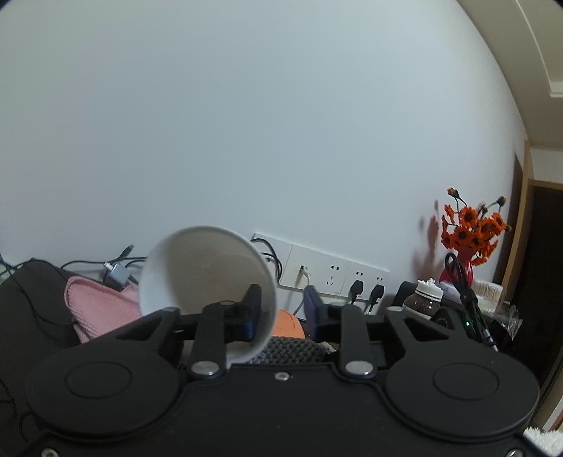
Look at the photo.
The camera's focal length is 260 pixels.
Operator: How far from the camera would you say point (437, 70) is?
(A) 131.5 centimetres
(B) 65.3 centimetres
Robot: (B)
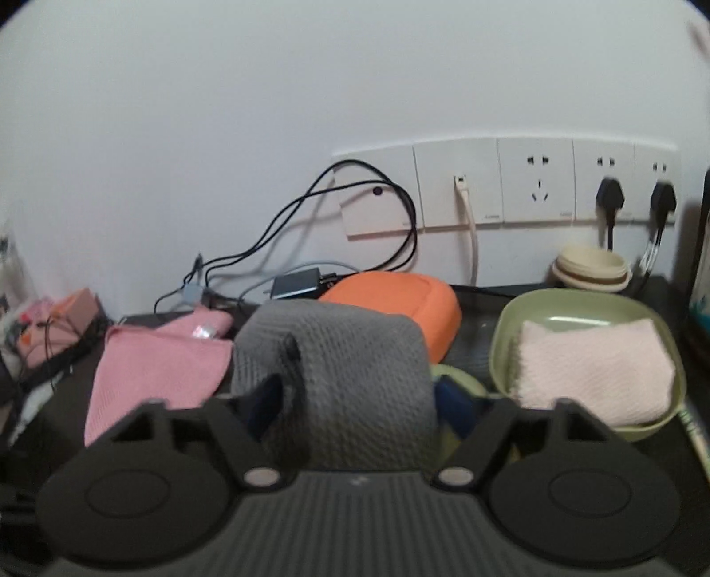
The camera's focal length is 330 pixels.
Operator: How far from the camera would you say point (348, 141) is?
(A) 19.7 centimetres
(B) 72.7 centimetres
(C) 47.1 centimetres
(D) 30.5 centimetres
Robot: (D)
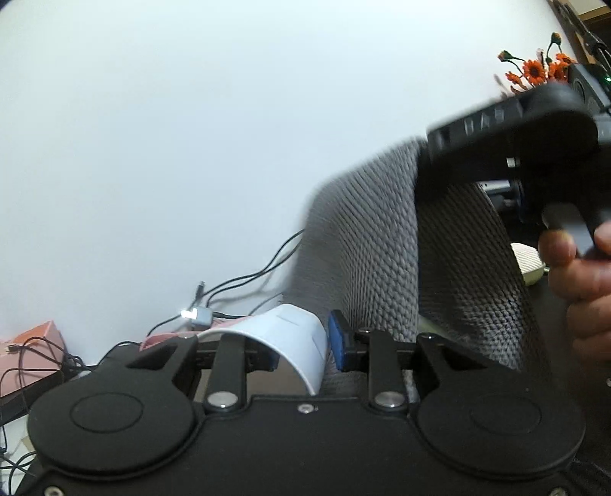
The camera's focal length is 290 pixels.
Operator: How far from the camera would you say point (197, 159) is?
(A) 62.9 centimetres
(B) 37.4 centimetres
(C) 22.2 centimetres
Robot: (B)
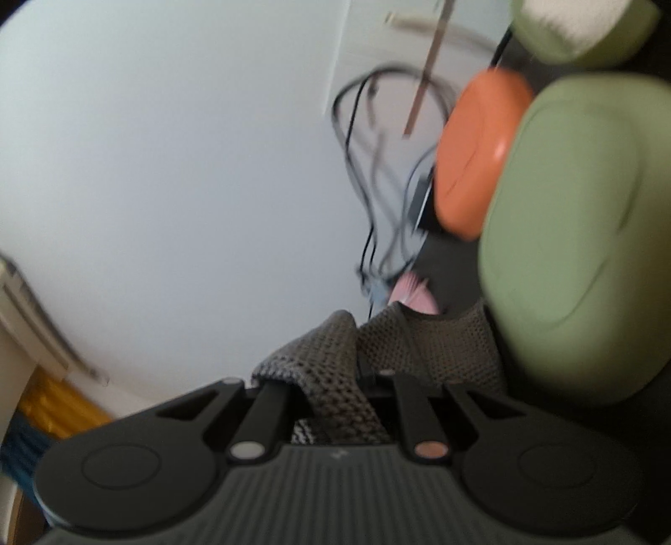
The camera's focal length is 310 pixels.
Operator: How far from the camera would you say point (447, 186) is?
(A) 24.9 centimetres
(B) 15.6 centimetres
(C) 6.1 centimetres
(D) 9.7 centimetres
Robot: (A)
